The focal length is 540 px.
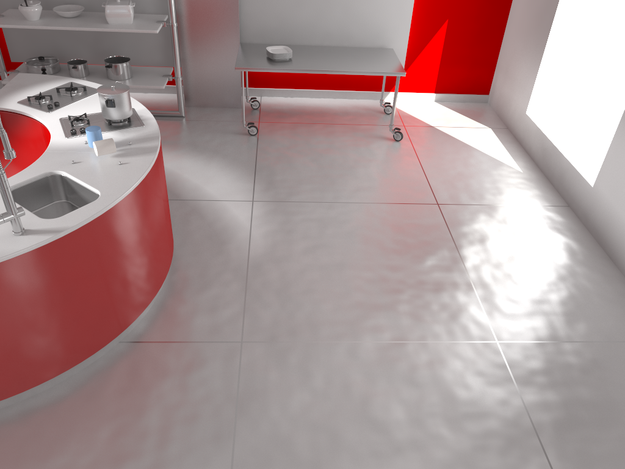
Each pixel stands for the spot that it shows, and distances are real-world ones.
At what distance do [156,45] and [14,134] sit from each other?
230cm

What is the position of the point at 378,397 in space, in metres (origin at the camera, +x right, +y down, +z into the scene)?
(0.34, 0.85, 2.83)

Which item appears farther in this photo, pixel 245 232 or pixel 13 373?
pixel 245 232

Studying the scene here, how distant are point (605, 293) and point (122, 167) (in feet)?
10.3

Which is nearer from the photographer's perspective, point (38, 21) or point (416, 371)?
point (416, 371)

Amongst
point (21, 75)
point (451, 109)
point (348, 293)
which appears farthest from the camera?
point (451, 109)

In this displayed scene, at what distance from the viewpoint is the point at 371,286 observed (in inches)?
140

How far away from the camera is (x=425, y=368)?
9.87 ft

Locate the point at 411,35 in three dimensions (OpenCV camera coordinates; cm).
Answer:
(106, -212, 578)

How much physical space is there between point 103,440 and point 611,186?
145 inches

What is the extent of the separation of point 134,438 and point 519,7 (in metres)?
5.24

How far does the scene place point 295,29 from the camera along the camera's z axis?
5.39 m

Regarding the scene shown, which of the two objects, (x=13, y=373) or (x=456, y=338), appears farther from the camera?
(x=456, y=338)

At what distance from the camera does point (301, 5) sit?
527 centimetres

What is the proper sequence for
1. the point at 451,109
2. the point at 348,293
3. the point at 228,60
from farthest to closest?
the point at 451,109
the point at 228,60
the point at 348,293

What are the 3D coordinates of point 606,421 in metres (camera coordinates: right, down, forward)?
(1.51, 0.96, 2.78)

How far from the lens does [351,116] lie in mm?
5743

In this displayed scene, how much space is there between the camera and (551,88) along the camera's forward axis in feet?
16.9

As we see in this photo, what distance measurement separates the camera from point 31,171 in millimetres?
2807

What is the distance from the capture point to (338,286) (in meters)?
3.53

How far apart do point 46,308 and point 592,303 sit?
3.21 metres

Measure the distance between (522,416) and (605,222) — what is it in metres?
1.90

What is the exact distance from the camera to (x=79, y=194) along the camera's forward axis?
2827 mm
